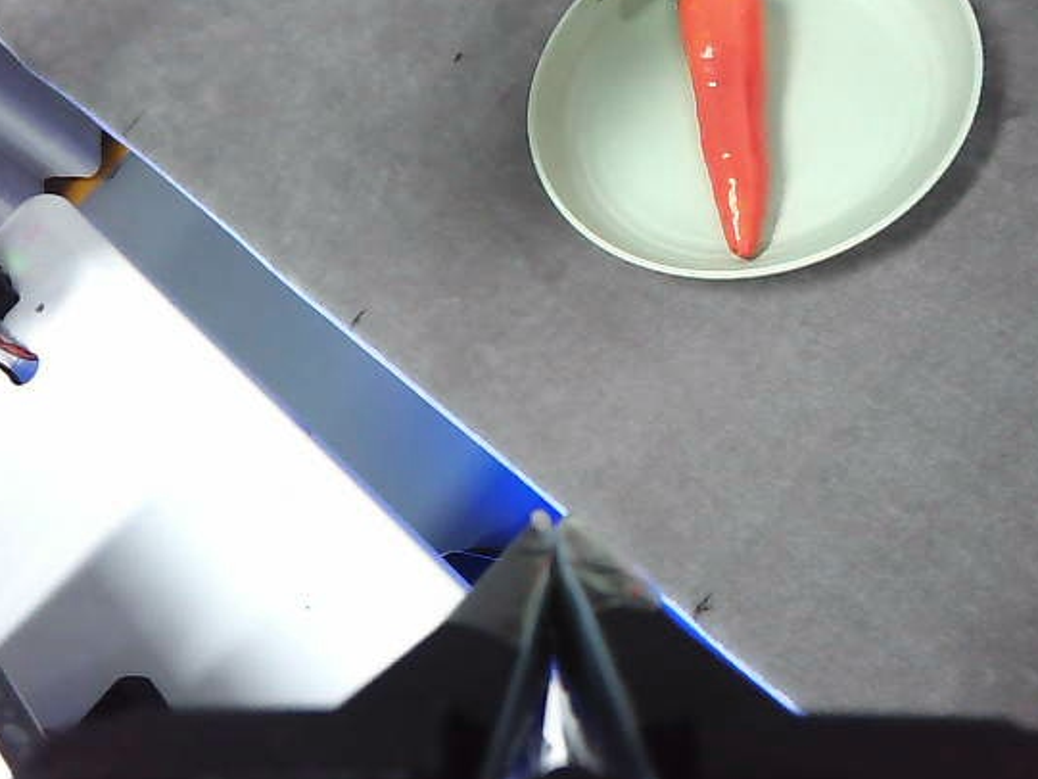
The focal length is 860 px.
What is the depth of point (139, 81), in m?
0.53
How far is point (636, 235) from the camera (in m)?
0.39
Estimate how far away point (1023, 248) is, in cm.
35.2
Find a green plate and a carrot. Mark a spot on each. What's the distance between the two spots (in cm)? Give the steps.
Green plate: at (868, 108), depth ≈ 38.7 cm
Carrot: at (730, 89), depth ≈ 37.7 cm
Difference in the image plane ≈ 6.4 cm
Depth difference = 38.7 − 37.7 = 1.0 cm
Total distance = √(difference in the image plane² + depth difference²) = √(6.4² + 1.0²) = 6.5 cm
